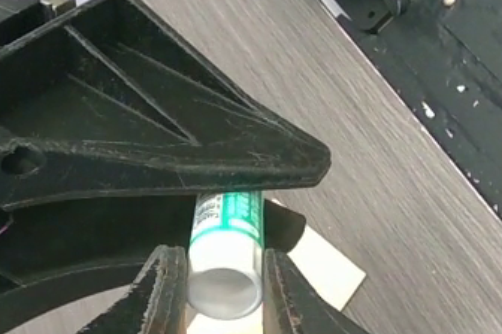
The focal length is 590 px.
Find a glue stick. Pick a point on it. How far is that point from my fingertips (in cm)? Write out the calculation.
Where the fingertips would meet: at (225, 264), depth ≈ 14.9 cm
Glue stick: at (226, 287), depth ≈ 13.7 cm
Forward = object depth - fingertip depth = 13.7 - 14.9 = -1.2 cm
Right of the fingertips ≈ 0.0 cm
Down from the fingertips ≈ 0.4 cm
Straight-line distance = sqrt(forward^2 + right^2 + down^2) = sqrt((-1.2)^2 + 0.0^2 + 0.4^2) = 1.3 cm
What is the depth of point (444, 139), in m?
0.433
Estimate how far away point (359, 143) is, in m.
0.477
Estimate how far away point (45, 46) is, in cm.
15.4
